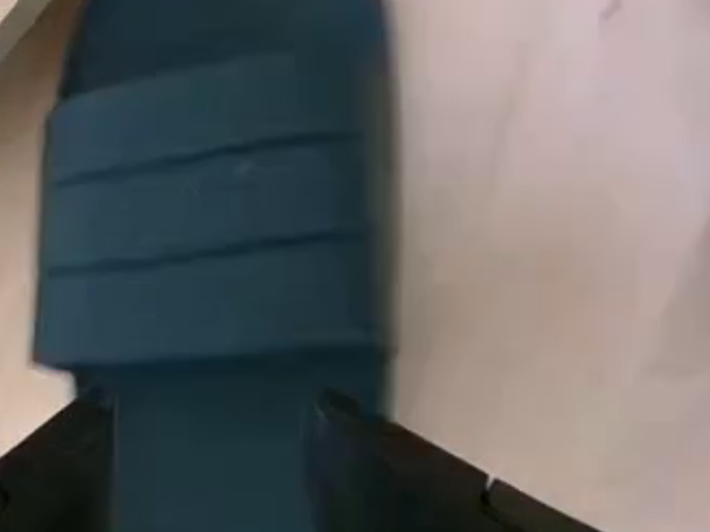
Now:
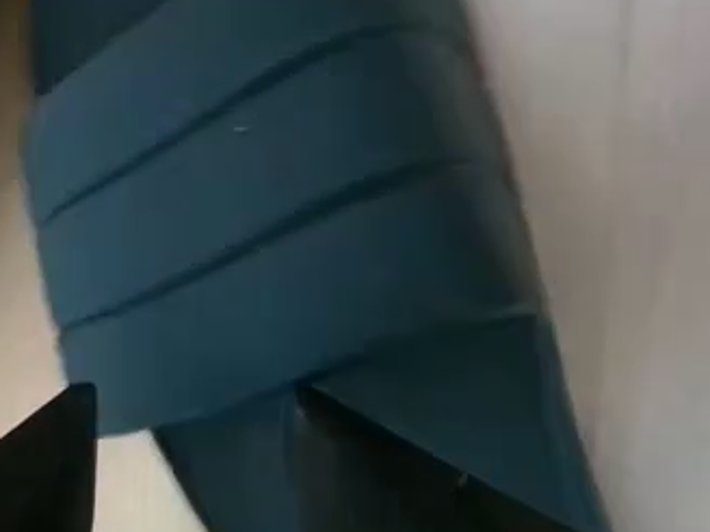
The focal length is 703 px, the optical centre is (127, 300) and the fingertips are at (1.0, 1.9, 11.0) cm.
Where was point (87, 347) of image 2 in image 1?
[61, 293]
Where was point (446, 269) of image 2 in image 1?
[337, 305]
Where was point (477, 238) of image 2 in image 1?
[360, 290]
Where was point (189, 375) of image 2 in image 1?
[133, 335]
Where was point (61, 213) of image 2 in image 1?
[67, 186]
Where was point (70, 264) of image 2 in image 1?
[66, 225]
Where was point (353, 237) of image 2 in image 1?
[286, 269]
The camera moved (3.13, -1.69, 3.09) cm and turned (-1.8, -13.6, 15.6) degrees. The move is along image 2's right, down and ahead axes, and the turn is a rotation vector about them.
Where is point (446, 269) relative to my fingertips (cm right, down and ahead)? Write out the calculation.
Same point in image 1: (337, 305)
Lens distortion: small
Corrected for the turn = (337, 305) rotated by (1.8, 13.6, -15.6) degrees = (524, 195)
Parallax in x = 524 - 446 = 78 px
Pixels from centre = 524 - 127 = 397 px
Depth = (focal length * move right - pixels from centre * move ahead) / parallax = (703 * 3.13 - 397 * 3.09) / 78 = (2200.39 - 1226.73) / 78 = 973.66 / 78 = 12.5 cm
Right of the camera = (x - centre x) * depth / focal length = (446 - 127) * 12.5 / 703 = 5.7 cm
Down from the camera = (y - centre y) * depth / focal length = (269 - 300) * 12.5 / 703 = -0.6 cm
From the fingertips = (right, down, depth) - fingertips = (5.7, -0.6, 12.5) - (1.0, 1.9, 11.0) = (4.7, -2.5, 1.5) cm
Between the fingers? no
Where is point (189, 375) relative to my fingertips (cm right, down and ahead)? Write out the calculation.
Same point in image 1: (133, 335)
Lens distortion: small
Corrected for the turn = (133, 335) rotated by (1.8, 13.6, -15.6) degrees = (308, 288)
Parallax in x = 308 - 189 = 119 px
Pixels from centre = 308 - 127 = 181 px
Depth = (focal length * move right - pixels from centre * move ahead) / parallax = (703 * 3.13 - 181 * 3.09) / 119 = (2200.39 - 559.29) / 119 = 1641.1 / 119 = 13.8 cm
Right of the camera = (x - centre x) * depth / focal length = (189 - 127) * 13.8 / 703 = 1.2 cm
Down from the camera = (y - centre y) * depth / focal length = (375 - 300) * 13.8 / 703 = 1.5 cm
From the fingertips = (right, down, depth) - fingertips = (1.2, 1.5, 13.8) - (1.0, 1.9, 11.0) = (0.2, -0.4, 2.8) cm
Between the fingers? no
